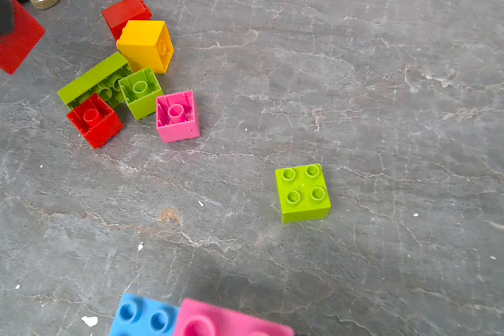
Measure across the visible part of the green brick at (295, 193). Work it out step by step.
True size: about 3.1 cm
Opposite edges: (278, 196), (326, 190)
Size in pixels = sqrt((326 - 278)^2 + (196 - 190)^2) = 48 px
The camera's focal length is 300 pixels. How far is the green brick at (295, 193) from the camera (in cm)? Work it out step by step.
Depth = focal length * true size / size in pixels = 300 * 3.1 / 48 = 19.4 cm
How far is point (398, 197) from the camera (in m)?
0.21
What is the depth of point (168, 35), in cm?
29.0
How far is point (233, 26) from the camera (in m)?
0.31
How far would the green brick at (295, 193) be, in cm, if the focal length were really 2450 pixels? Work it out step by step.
Depth = focal length * true size / size in pixels = 2450 * 3.1 / 48 = 158.2 cm
